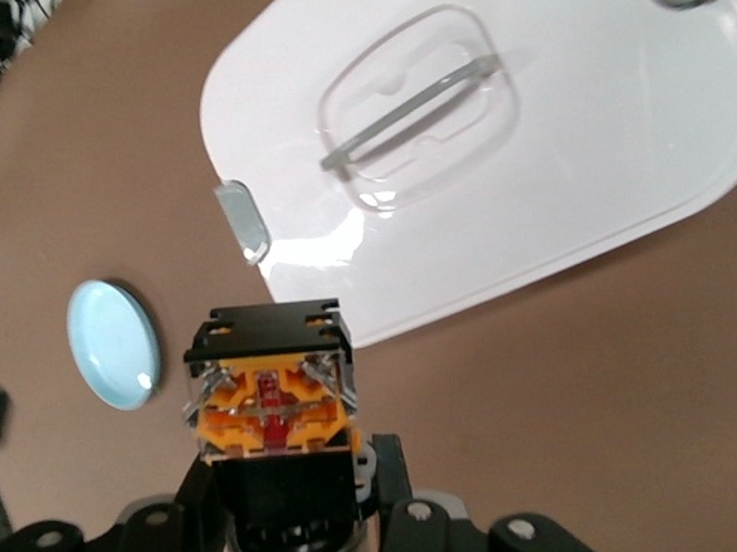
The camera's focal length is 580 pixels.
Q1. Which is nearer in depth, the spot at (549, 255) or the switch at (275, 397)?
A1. The closer one is the switch at (275, 397).

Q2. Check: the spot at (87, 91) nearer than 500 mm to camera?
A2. No

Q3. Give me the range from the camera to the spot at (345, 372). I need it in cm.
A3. It's about 12.5 cm away.

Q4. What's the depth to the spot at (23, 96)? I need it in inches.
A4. It's 31.0 in away.

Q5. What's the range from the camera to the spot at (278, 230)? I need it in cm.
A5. Close to 40.9 cm.

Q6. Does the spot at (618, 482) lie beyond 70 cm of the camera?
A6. No

